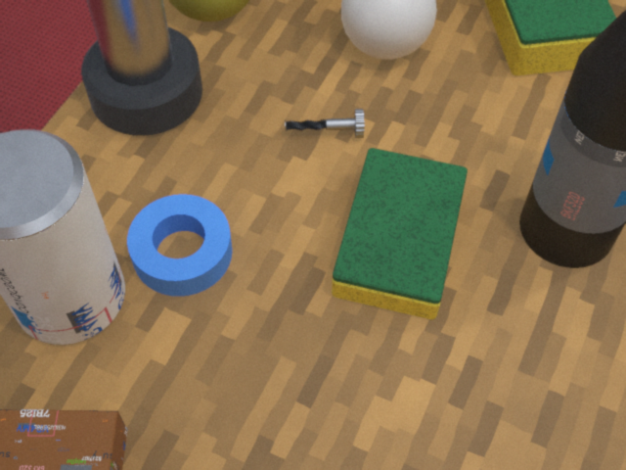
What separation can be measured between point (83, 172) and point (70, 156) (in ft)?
0.034

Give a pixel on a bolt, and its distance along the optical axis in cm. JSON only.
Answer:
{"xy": [332, 124], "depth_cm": 57.7}

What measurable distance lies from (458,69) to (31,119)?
42.19 inches

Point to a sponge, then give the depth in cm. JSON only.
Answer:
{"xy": [400, 233], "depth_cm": 51.4}

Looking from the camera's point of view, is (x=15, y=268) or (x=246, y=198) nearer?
(x=15, y=268)

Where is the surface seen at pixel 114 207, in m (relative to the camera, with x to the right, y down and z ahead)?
(-0.127, -0.018, 0.555)

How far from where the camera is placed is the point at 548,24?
593mm

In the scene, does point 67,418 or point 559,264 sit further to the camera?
point 559,264

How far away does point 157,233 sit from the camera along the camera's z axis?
531 mm

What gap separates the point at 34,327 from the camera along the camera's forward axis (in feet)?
1.584

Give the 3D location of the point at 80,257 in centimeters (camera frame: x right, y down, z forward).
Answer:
(-11.9, 1.1, 44.1)

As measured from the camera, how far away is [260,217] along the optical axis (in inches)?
21.71

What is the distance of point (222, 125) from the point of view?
592 mm

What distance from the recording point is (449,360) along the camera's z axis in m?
0.499

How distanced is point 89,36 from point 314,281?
1.236 meters

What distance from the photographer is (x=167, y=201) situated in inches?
21.06

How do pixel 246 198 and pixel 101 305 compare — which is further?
pixel 246 198

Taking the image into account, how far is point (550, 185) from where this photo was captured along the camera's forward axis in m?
0.489
